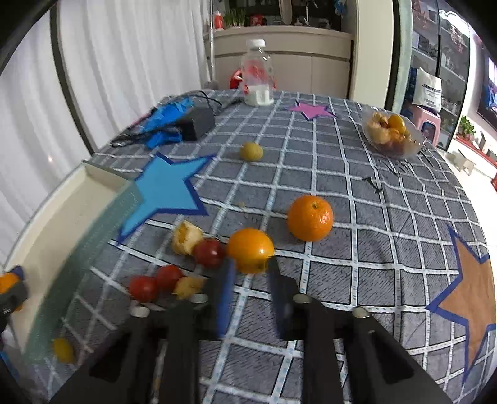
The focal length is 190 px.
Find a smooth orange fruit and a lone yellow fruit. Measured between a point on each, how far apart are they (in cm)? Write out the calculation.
Smooth orange fruit: at (251, 250), depth: about 11.5 cm
Lone yellow fruit: at (252, 151), depth: about 22.5 cm
Gap across the image: about 9.7 cm
Depth gap = 22.5 - 11.5 = 11.0 cm
Total distance = sqrt(gap across the image^2 + depth gap^2) = sqrt(9.7^2 + 11.0^2) = 14.7 cm
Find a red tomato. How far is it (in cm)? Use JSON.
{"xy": [210, 252], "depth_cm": 14.0}
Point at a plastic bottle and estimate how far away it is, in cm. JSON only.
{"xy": [257, 73], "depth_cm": 32.8}
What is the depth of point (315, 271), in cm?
14.0
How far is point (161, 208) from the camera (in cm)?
19.6
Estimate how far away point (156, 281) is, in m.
0.13
